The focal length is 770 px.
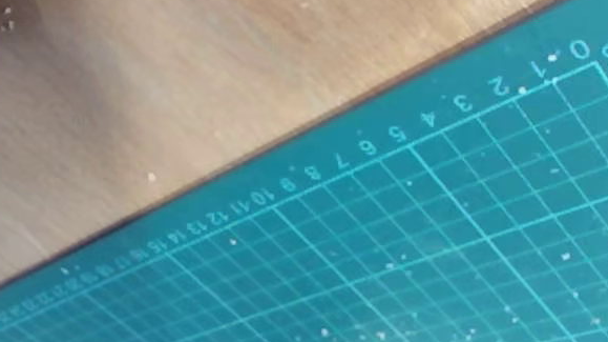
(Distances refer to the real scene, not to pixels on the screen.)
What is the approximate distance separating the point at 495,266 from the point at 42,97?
0.719ft

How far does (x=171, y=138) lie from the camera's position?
1.156 feet

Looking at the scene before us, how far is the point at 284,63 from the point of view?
31.3 centimetres

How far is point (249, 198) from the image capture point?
364 mm

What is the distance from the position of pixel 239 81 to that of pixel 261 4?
0.038 metres

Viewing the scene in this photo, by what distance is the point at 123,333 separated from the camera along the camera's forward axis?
18.36 inches

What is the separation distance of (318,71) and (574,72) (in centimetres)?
9.2

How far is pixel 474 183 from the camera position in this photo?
1.078ft

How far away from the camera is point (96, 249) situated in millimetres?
416

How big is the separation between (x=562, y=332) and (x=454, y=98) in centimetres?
14.4

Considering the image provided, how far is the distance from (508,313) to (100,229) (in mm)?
211

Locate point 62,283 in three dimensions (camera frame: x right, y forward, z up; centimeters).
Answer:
(-14.1, 44.6, -6.5)

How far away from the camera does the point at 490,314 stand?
0.380 m

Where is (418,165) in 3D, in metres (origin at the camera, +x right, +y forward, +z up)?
(0.047, 0.328, 0.002)

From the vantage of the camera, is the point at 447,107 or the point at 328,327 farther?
the point at 328,327

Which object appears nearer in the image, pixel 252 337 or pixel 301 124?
pixel 301 124

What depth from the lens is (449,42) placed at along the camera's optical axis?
291 millimetres

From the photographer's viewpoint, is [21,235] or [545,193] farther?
[21,235]

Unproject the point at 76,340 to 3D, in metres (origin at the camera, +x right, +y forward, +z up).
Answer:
(-0.145, 0.485, -0.108)

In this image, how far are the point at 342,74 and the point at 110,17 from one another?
9.6 cm

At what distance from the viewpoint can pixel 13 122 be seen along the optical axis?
36.8cm
